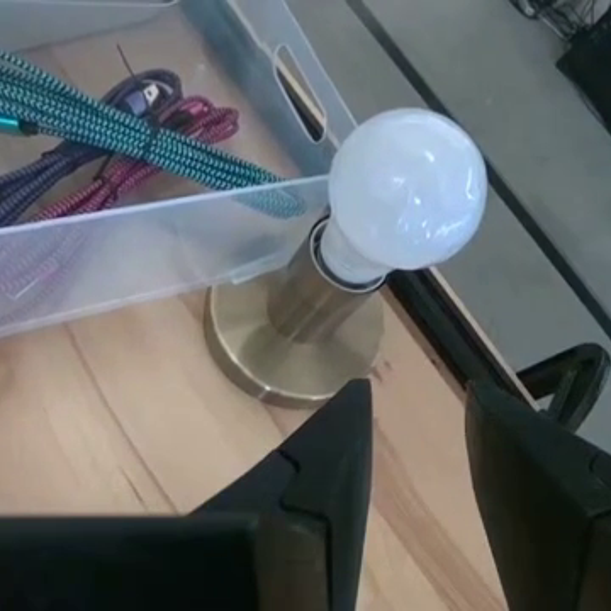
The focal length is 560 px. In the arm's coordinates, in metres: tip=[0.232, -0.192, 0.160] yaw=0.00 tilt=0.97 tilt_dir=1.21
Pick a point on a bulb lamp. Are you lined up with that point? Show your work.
Bulb lamp: at (399, 211)
Going straight down, the gripper lands at: (209, 524)
Offset right in the picture ~ 0.020 m
Offset up in the picture ~ 0.086 m
Picture right, in the arm's axes = (cos(yaw), sin(yaw)) = (cos(0.00), sin(0.00)) = (1.000, 0.000)
Picture up, in the arm's axes = (-sin(yaw), cos(yaw)) = (0.000, 1.000)
Move = offset right * picture right + offset up * picture up = 0.020 * (1.000, 0.000) + 0.086 * (0.000, 1.000) = (0.020, 0.086) m
New position = tip + move = (0.232, -0.192) + (0.020, 0.086) = (0.252, -0.106) m
Length of the move = sqrt(0.020**2 + 0.086**2) = 0.088 m
Lined up (within 0.02 m)? 0.088 >= 0.02, so no
